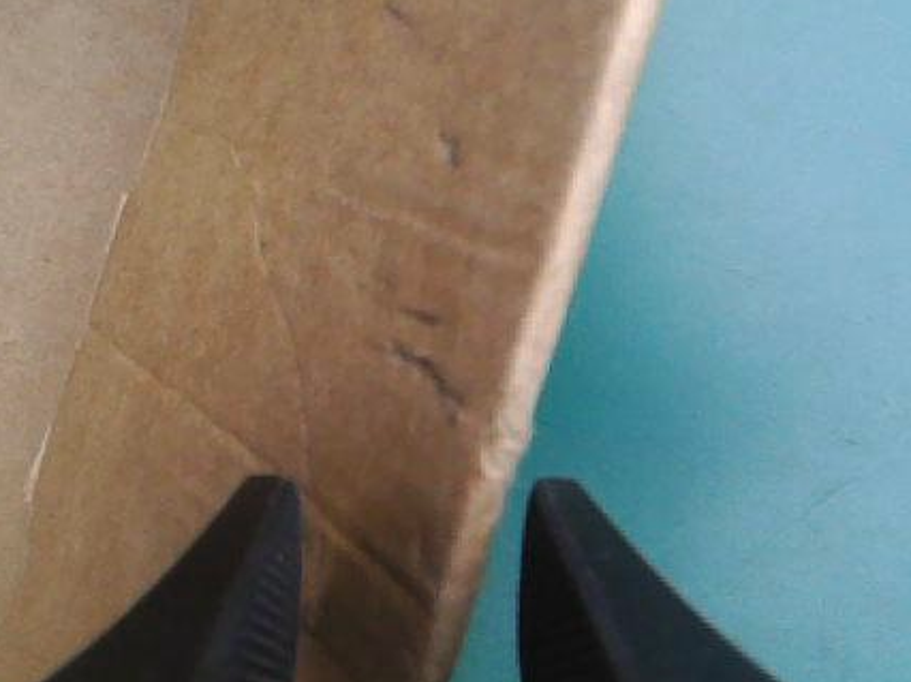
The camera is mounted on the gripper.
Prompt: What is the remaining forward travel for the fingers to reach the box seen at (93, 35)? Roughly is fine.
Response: approximately 12 centimeters

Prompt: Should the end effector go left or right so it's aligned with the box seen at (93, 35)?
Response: left

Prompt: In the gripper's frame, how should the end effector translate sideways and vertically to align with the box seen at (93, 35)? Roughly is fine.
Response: 7 centimeters to the left; 4 centimeters up

